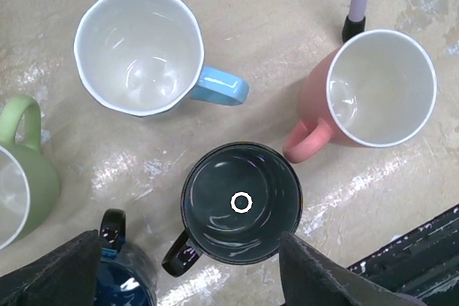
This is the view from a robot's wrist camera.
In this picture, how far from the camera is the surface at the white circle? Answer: 357 mm
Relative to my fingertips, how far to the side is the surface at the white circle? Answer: 37 mm to the right
